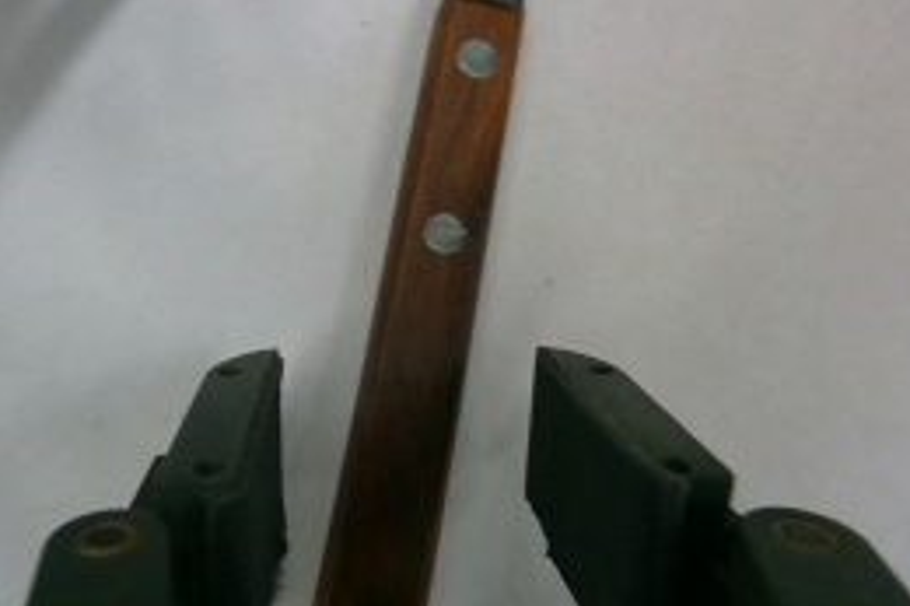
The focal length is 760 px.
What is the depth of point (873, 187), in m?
0.126
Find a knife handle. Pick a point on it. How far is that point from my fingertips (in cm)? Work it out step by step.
Where the fingertips would meet: at (410, 408), depth ≈ 11.4 cm
Knife handle: at (400, 446), depth ≈ 11.5 cm
Forward = object depth − fingertip depth = 11.5 − 11.4 = 0.1 cm
Right of the fingertips ≈ -0.1 cm
Down from the fingertips ≈ 0.6 cm
Straight-line distance = √(forward² + right² + down²) = √(0.1² + (-0.1)² + 0.6²) = 0.6 cm
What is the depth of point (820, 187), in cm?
12.5
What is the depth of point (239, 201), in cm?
12.1
